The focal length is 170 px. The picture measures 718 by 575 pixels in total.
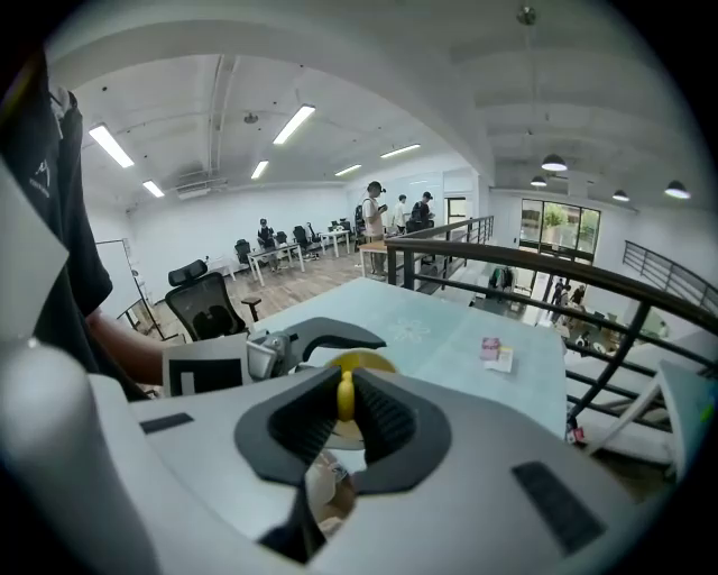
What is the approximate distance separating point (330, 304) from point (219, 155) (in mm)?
4718

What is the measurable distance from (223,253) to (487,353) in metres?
6.12

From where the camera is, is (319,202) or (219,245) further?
(319,202)

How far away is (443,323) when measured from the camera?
628mm

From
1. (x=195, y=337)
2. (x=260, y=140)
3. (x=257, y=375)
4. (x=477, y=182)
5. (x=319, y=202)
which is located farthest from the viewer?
(x=319, y=202)

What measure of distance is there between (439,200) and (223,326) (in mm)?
5641

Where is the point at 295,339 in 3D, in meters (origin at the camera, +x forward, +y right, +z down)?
(0.157, -0.053, 0.054)

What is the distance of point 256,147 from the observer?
3.24 meters

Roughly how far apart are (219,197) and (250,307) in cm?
511.7

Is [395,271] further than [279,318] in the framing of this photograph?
Yes

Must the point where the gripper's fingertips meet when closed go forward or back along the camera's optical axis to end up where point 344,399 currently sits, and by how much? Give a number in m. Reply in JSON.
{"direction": "back", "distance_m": 0.019}

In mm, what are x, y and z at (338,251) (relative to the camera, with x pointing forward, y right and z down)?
(5849, -393, -1189)

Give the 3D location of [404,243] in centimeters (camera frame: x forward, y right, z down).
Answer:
(103.0, 35.0, -26.6)

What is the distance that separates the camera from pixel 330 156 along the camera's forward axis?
484.6cm

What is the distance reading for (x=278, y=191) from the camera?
508.7 cm

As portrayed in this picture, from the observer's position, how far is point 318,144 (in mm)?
3915

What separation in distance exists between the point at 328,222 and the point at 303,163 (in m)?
2.33

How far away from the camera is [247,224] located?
4.80 m

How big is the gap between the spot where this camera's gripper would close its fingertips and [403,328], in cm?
59.5

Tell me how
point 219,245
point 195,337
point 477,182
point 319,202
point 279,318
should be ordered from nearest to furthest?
point 279,318
point 195,337
point 477,182
point 219,245
point 319,202

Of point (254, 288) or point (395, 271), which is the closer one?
point (395, 271)

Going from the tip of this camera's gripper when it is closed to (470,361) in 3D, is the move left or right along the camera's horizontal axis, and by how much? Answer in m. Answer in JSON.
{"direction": "right", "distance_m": 0.389}

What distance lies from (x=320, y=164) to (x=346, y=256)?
362.0 centimetres

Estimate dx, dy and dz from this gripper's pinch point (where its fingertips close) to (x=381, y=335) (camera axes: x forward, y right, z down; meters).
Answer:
(0.522, 0.132, 0.141)

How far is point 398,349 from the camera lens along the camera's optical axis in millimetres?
545

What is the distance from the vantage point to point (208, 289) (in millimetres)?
1202

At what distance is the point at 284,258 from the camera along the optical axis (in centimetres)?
548.6
